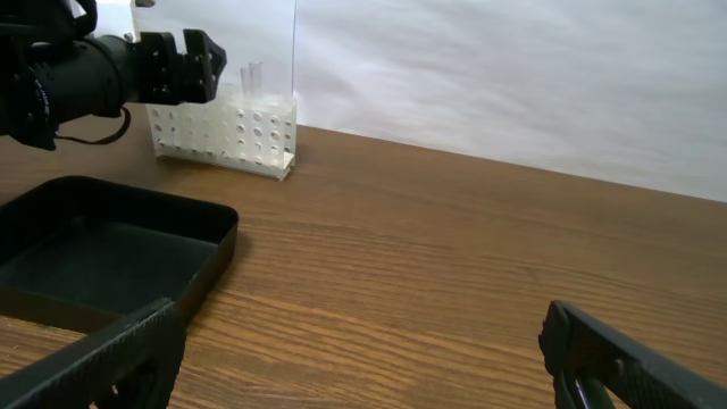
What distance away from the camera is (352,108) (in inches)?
24.01

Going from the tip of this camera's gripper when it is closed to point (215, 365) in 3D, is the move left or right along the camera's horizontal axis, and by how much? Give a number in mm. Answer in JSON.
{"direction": "left", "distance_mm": 105}

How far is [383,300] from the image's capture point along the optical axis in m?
0.337

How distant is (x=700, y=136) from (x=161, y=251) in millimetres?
754

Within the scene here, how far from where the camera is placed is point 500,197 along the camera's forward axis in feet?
1.730

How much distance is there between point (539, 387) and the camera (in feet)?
0.929

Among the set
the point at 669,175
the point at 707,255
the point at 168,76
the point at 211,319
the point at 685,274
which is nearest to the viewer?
the point at 211,319

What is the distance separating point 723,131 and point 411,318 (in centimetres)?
59.1

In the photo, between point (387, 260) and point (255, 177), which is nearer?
point (387, 260)

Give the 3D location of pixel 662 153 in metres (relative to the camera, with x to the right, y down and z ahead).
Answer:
(0.478, -0.086, 0.586)

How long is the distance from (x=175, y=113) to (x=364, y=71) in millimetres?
279

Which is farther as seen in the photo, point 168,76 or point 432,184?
point 432,184

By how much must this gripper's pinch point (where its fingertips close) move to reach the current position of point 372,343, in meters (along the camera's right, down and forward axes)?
(0.008, 0.078, 0.198)

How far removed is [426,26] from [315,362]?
0.474m

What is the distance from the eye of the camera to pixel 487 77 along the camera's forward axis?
22.08 inches

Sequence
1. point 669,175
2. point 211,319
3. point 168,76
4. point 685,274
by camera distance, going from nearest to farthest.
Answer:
point 211,319
point 168,76
point 685,274
point 669,175

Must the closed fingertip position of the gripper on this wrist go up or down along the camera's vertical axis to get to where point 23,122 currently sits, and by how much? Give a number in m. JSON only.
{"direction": "up", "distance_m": 0.094}

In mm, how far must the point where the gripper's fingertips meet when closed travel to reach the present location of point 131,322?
55

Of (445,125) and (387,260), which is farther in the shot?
(445,125)

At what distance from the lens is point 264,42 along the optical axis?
1.882ft

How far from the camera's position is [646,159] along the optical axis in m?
0.594

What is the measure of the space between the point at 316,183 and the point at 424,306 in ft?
0.746

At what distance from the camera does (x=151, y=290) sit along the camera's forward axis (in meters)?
0.312

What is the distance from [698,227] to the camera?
20.97 inches

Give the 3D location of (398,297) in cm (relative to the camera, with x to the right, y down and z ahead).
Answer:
(3.4, 8.2, 34.4)

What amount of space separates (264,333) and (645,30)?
2.003 feet

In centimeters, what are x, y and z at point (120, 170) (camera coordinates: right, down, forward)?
(-29.8, -4.6, 45.7)
